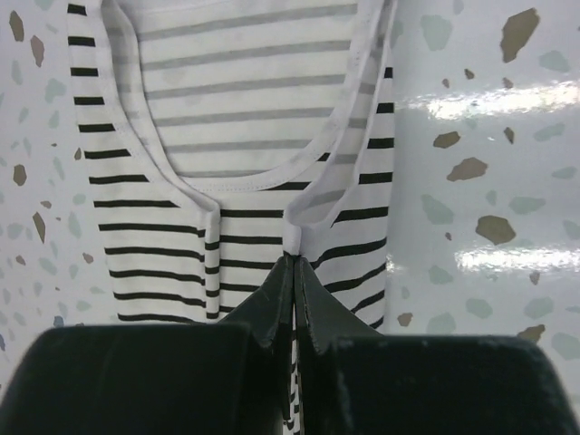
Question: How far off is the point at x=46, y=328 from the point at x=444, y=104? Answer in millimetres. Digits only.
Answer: 380

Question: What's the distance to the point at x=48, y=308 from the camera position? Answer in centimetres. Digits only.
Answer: 32.2

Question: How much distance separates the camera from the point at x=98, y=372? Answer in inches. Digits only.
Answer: 1.2

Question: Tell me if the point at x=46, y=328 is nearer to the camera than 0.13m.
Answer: no

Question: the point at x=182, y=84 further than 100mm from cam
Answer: yes

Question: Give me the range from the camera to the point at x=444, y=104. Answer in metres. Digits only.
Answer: 0.194

